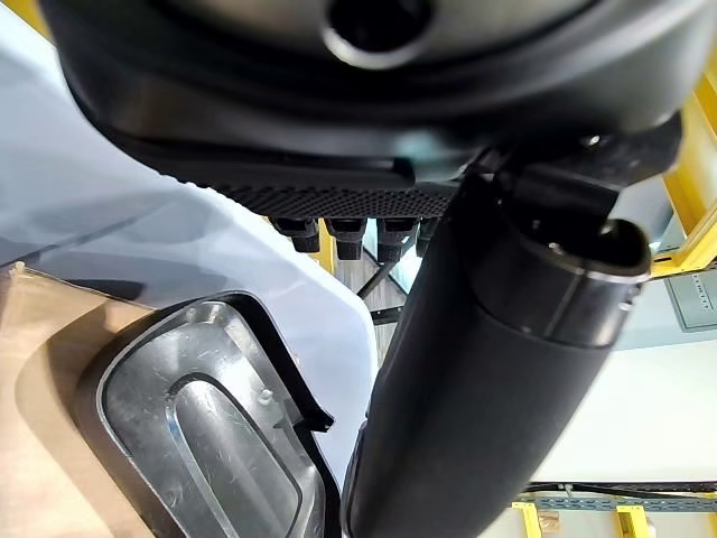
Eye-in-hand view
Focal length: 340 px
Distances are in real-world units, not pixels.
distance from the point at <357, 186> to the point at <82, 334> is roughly 241 mm
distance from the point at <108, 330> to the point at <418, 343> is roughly 245 mm
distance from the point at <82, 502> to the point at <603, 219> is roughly 290 mm
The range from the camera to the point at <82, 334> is 213 mm.
